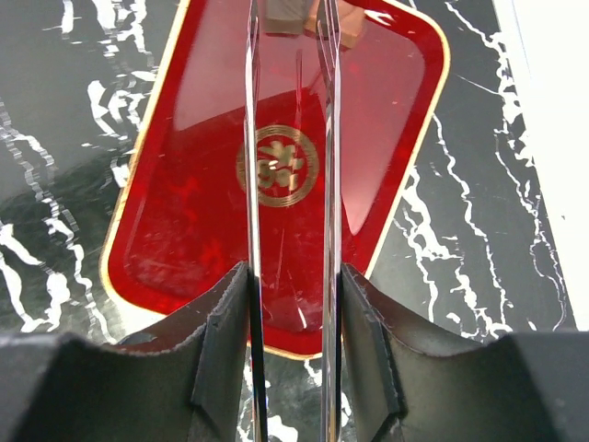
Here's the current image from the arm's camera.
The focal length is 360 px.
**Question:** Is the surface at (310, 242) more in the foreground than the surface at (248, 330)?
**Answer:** Nope

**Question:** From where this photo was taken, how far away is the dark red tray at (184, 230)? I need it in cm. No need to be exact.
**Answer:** 25

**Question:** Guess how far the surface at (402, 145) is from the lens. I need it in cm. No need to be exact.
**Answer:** 25

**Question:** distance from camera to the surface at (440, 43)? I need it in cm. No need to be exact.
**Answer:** 23

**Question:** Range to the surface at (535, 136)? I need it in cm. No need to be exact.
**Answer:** 27

